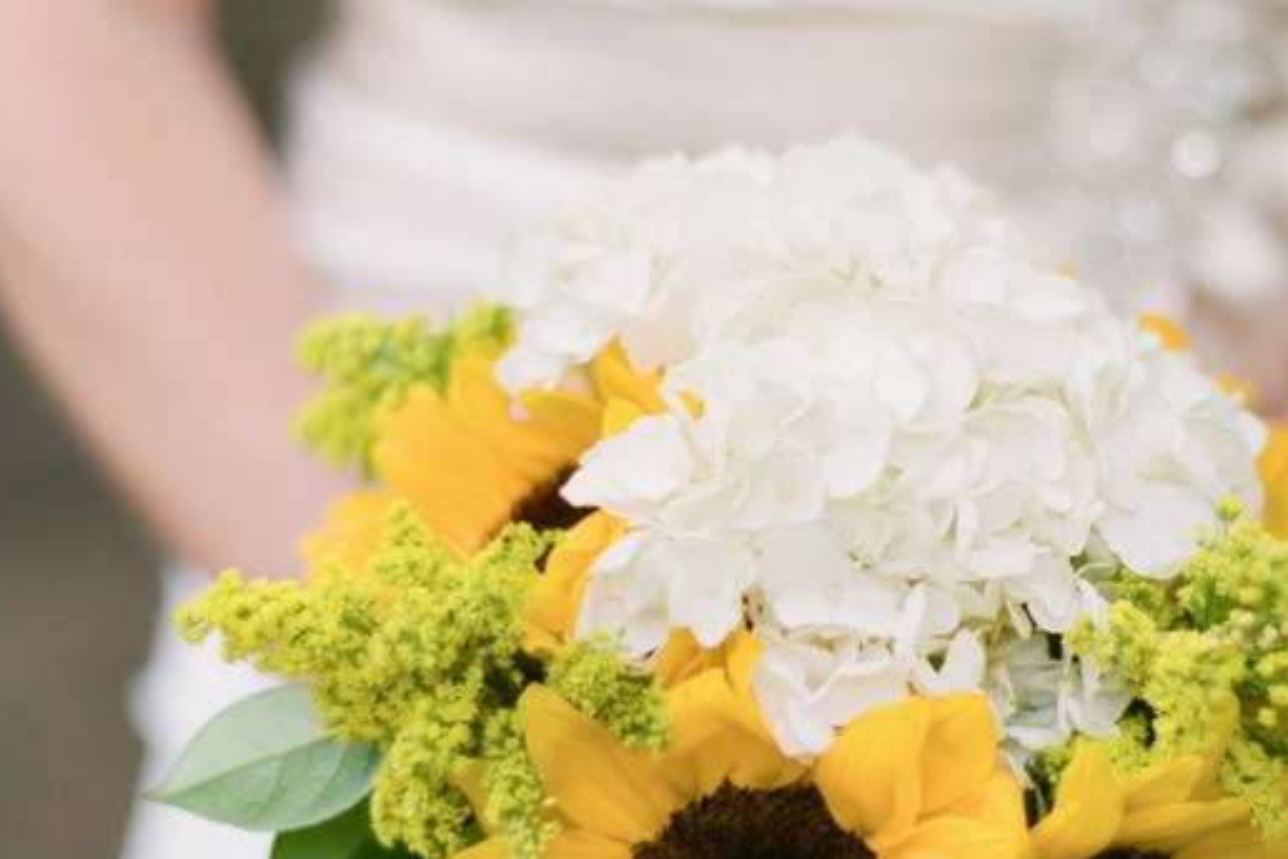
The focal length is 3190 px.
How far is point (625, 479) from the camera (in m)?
0.711
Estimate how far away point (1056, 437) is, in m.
0.732
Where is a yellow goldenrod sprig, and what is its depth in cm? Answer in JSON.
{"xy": [432, 677], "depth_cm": 70.6}
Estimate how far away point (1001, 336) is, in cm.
74.9
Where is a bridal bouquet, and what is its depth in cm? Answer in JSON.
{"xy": [825, 732], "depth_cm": 70.6}
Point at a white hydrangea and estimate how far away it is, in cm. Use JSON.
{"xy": [868, 434], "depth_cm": 71.5}
